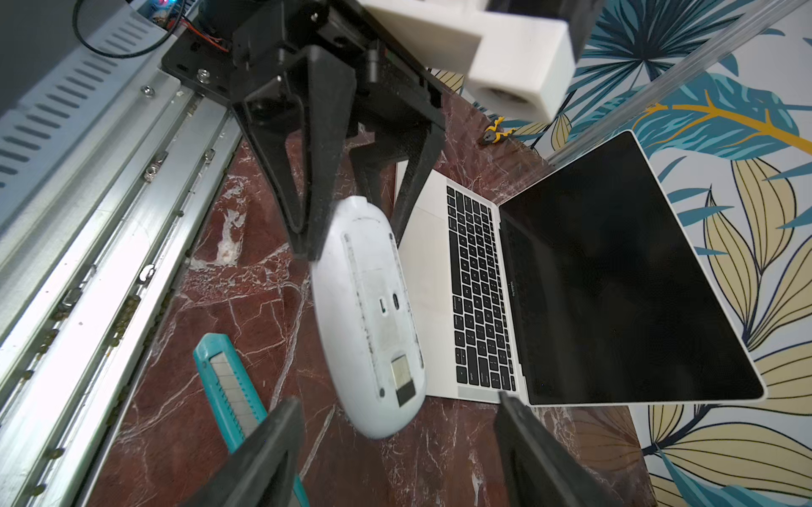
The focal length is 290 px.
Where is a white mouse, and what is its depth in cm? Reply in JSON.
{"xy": [365, 319], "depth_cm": 13.1}
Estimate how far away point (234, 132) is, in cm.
29.8
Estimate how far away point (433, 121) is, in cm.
16.5
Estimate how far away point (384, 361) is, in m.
0.13
